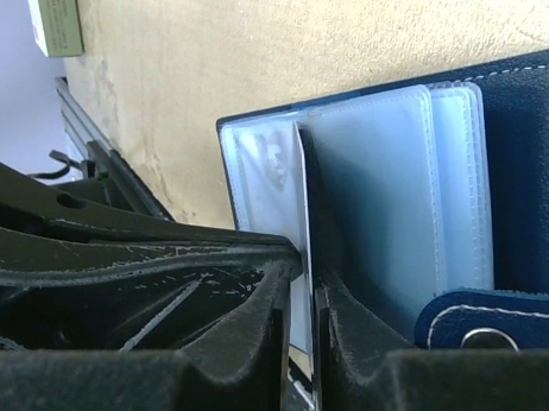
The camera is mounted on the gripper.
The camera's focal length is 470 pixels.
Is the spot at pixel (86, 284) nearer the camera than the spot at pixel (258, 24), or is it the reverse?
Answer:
The spot at pixel (86, 284).
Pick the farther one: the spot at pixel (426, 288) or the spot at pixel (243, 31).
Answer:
The spot at pixel (243, 31).
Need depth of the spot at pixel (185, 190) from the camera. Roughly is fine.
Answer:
0.30 metres.
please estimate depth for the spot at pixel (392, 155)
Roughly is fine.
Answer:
0.11 metres.
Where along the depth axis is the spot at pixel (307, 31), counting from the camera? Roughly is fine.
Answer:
0.15 metres.
